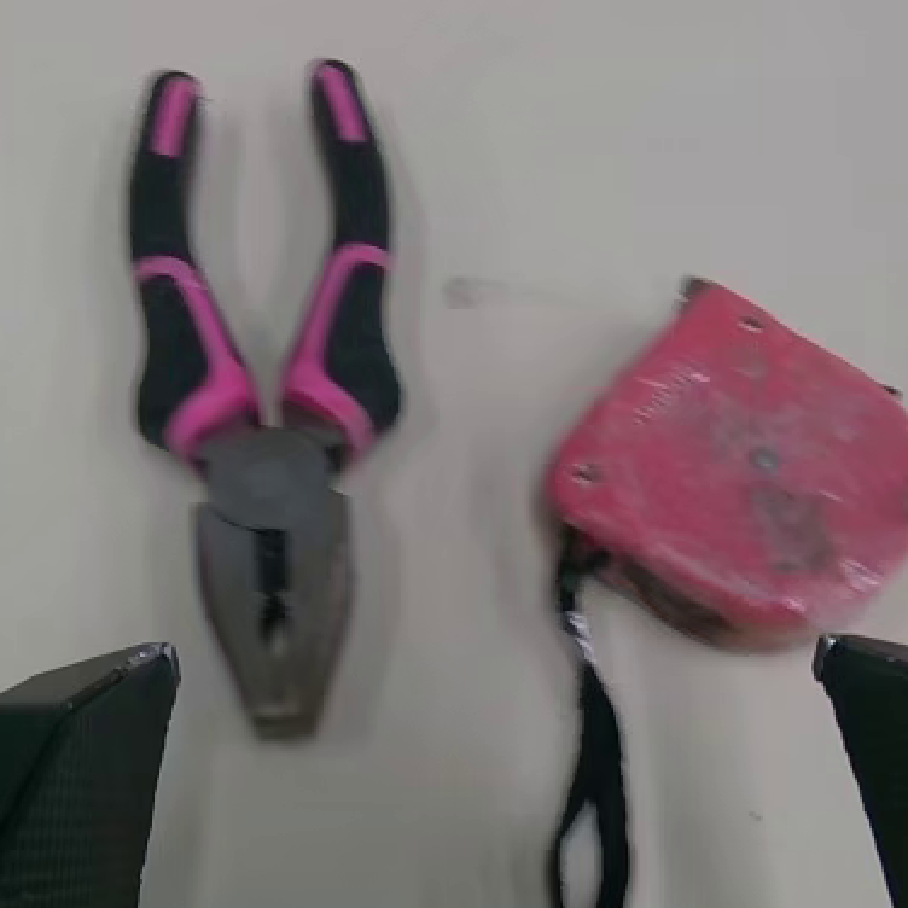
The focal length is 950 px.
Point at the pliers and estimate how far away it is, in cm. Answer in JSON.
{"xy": [274, 561], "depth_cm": 15.2}
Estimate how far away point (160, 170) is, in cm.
19.2
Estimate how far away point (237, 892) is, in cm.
14.0
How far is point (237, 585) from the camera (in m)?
0.15
